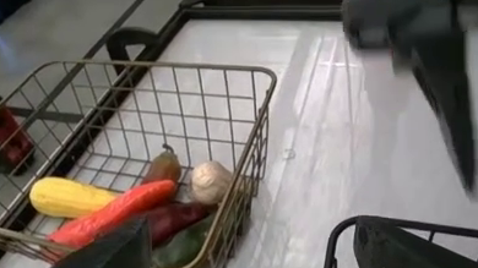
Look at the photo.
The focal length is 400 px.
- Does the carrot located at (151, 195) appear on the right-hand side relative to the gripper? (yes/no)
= no
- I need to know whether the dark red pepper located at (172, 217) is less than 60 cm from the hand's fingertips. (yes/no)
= yes
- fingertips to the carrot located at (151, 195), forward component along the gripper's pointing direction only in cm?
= 25.4
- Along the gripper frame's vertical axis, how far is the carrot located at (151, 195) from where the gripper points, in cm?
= 10.0 down
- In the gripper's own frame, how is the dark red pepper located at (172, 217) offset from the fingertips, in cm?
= 5.1 left, 11.2 down and 23.1 forward
